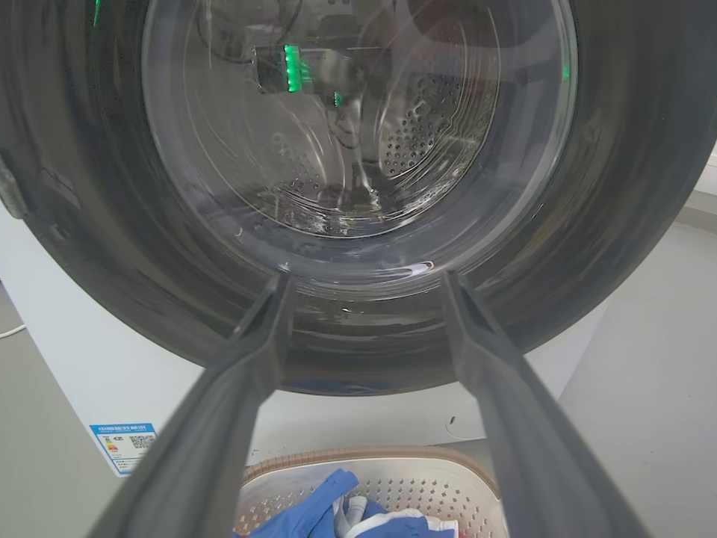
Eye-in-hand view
Input: Find out if the surface at (x=579, y=172) is farther than 64 centimetres from the camera
(Y/N)
Output: N
Input: Let me know how far beyond the surface at (x=13, y=24) the surface at (x=642, y=110) sits along the viewing direction. (Unit: centimeters) Digits only.
Output: 3.5
Input: Please estimate how far the surface at (x=426, y=406) lies from the surface at (x=579, y=172). (Unit: centimeters) Digits only.
Output: 33.5
Input: How far away does the surface at (x=563, y=148) sit from the point where this was shot, in centimeters? Digits only.
Output: 27.8
